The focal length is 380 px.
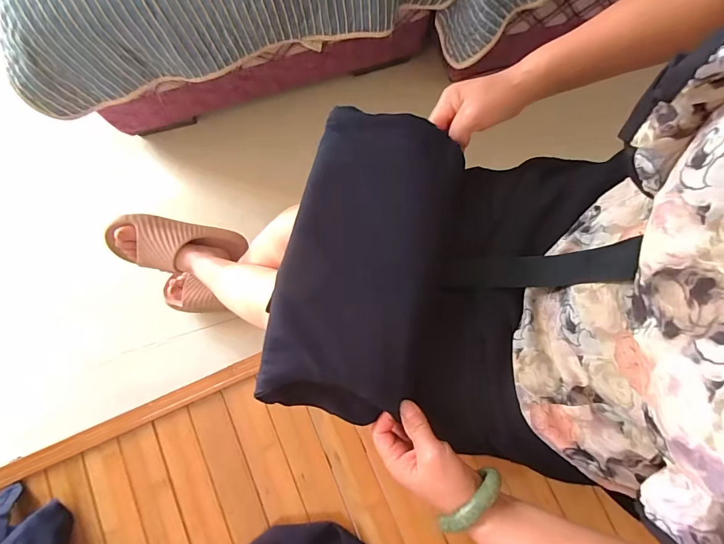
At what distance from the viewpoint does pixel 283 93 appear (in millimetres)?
867

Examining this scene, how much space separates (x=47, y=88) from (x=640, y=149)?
2.650 feet

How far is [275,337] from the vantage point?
357mm

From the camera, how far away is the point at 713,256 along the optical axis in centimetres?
20.2

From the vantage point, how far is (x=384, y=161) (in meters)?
0.391

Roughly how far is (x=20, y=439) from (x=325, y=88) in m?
1.000

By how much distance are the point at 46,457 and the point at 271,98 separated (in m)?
0.774

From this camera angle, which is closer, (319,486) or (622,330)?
(622,330)

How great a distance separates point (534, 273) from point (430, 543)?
14.20 inches

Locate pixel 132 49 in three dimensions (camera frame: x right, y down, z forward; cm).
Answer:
(-36.2, -35.0, 59.2)

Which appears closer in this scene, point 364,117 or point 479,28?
point 364,117

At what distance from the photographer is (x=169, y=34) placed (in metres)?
0.587

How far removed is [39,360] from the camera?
829mm

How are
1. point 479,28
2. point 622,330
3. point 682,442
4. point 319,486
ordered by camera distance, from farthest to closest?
point 479,28, point 319,486, point 622,330, point 682,442

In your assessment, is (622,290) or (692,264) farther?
(622,290)

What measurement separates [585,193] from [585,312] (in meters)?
0.131

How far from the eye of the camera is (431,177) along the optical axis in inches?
15.76

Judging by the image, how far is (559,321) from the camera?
349mm

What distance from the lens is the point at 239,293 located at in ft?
1.847

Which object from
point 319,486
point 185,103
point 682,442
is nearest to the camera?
point 682,442

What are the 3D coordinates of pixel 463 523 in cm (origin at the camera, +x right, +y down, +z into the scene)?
(8.7, 21.5, 32.2)

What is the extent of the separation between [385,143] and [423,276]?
0.474 feet

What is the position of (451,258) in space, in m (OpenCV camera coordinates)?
(0.096, -0.015, 0.404)
